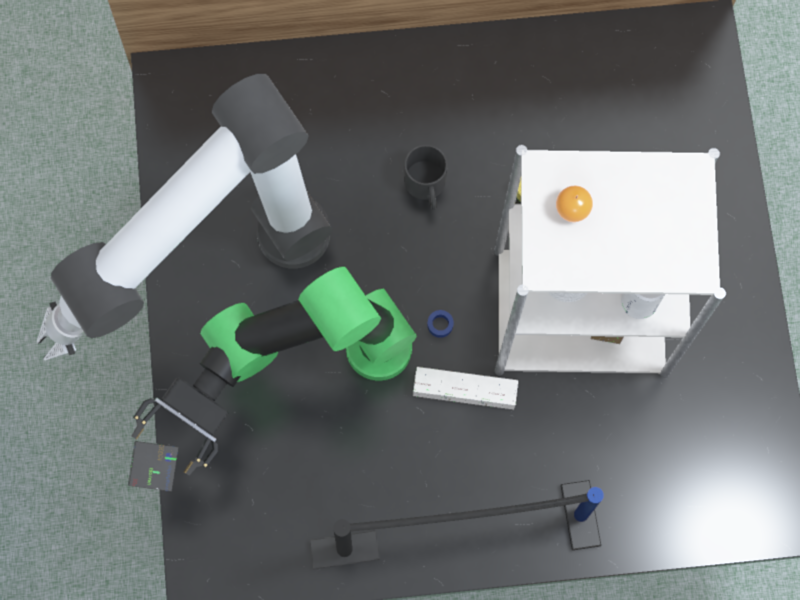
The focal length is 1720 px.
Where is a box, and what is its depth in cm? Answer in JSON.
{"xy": [465, 388], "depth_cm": 322.8}
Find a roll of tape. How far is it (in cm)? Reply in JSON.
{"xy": [442, 315], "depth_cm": 329.2}
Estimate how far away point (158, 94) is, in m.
3.426
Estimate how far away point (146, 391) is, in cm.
390.4
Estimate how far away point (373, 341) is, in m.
3.044
